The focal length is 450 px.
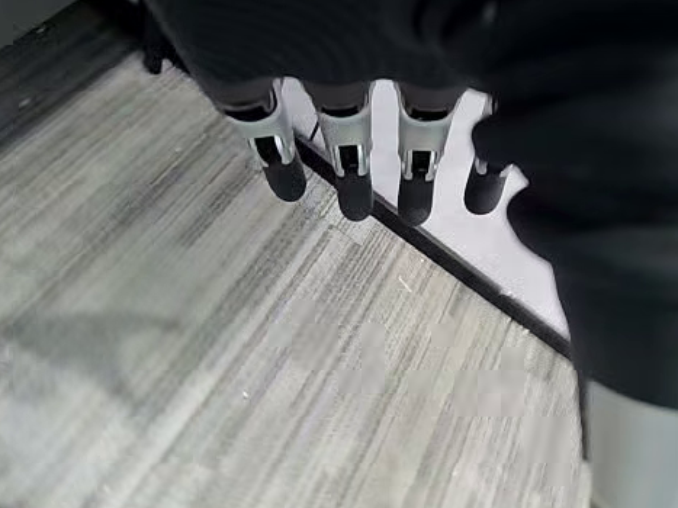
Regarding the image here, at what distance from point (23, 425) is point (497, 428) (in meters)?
0.647

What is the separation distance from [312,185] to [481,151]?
27.31 inches

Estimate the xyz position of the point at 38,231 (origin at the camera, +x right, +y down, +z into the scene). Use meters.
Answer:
(-0.354, -0.025, 0.600)

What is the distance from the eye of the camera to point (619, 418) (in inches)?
3.01

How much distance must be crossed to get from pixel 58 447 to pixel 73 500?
0.188 feet

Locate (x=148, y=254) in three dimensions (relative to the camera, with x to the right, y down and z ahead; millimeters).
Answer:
(-243, 3, 633)

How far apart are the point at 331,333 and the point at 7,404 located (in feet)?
1.232

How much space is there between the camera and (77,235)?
61.3 centimetres

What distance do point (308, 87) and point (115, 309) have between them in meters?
0.561

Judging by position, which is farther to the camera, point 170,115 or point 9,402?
point 170,115

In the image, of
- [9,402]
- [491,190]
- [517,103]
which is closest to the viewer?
[517,103]

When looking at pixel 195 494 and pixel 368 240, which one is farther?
pixel 368 240

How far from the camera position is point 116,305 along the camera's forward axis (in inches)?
23.59

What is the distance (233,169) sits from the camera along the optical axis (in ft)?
2.358

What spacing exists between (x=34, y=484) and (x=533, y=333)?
2.434ft

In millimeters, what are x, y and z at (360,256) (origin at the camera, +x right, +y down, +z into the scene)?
(38, 4, 749)

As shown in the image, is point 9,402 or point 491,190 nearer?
point 491,190

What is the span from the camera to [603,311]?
0.070 meters

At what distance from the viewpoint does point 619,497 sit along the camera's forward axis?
0.081 m

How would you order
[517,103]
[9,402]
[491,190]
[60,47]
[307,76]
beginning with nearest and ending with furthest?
[517,103] → [307,76] → [491,190] → [9,402] → [60,47]

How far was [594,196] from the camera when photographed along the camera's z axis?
0.205 ft

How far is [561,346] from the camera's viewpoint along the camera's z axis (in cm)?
79.0

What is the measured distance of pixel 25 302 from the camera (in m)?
0.565
